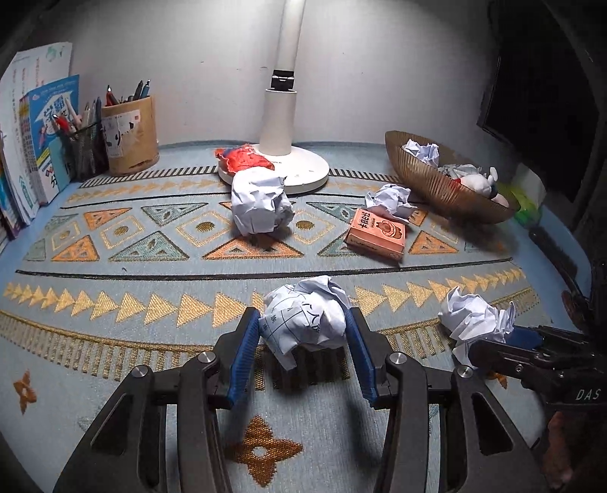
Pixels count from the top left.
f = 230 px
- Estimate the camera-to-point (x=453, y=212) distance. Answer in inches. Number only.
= 10.6
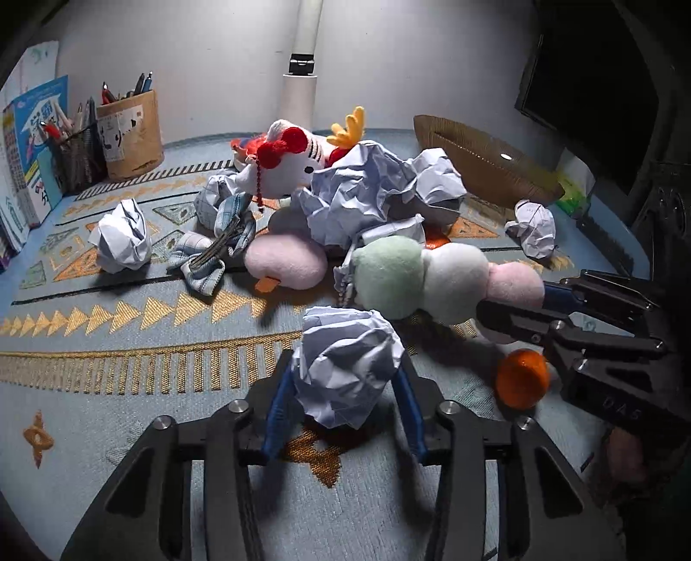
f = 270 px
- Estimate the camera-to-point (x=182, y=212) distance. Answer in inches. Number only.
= 8.6
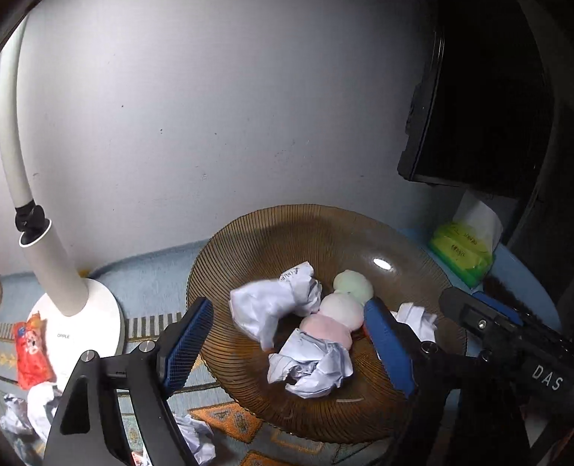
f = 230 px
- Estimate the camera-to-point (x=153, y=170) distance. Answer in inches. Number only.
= 7.9
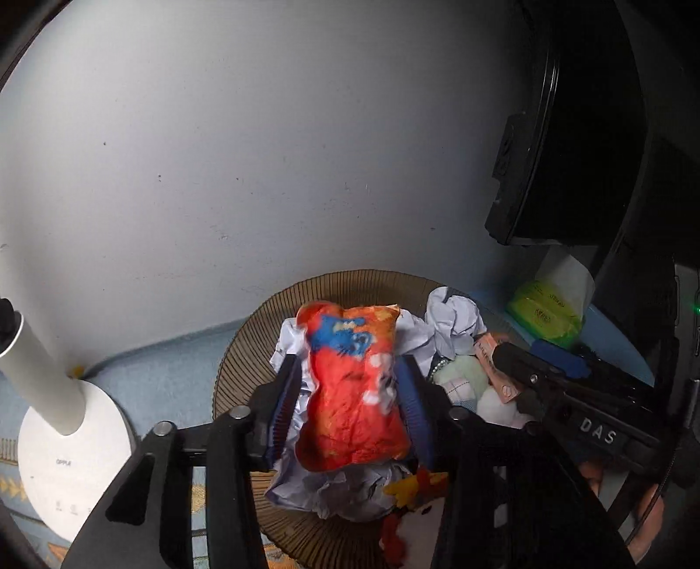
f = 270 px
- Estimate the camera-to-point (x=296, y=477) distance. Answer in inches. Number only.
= 4.3
